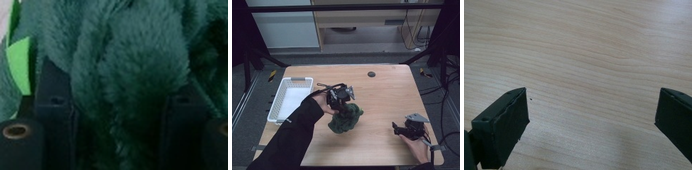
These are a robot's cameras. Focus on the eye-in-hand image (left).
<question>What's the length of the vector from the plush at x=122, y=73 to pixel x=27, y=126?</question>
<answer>~0.024 m</answer>
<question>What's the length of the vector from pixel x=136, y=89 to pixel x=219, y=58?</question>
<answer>~0.034 m</answer>
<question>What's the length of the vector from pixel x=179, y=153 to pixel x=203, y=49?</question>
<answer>~0.033 m</answer>
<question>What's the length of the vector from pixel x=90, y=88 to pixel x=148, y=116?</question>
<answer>~0.016 m</answer>
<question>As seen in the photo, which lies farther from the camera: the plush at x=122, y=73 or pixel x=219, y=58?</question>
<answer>pixel x=219, y=58</answer>
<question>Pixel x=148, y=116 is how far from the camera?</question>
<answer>~0.084 m</answer>
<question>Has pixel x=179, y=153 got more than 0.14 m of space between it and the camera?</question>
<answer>no</answer>
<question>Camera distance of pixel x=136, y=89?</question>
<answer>~0.081 m</answer>
